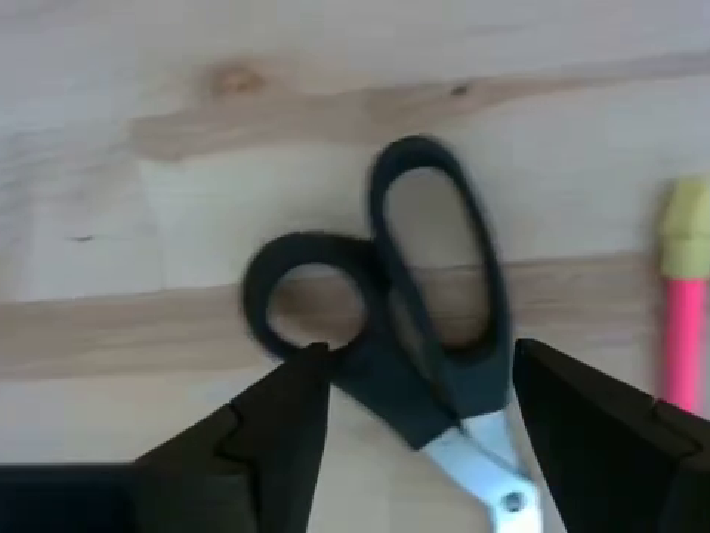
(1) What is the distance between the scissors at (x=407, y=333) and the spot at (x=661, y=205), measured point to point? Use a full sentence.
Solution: The Euclidean distance from the scissors at (x=407, y=333) to the spot at (x=661, y=205) measures 7.6 cm.
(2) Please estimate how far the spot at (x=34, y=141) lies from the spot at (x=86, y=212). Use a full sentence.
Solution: distance from the spot at (x=34, y=141) to the spot at (x=86, y=212) is roughly 2.3 cm
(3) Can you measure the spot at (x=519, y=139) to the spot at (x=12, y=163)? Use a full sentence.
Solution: Measured in 3D, the distance from the spot at (x=519, y=139) to the spot at (x=12, y=163) is 14.2 cm.
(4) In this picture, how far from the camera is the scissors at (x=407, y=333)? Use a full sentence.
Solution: The range from the camera to the scissors at (x=407, y=333) is 13.5 cm.
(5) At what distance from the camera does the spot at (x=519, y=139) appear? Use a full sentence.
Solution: From the viewpoint of this photo, the spot at (x=519, y=139) is 12.2 cm away.
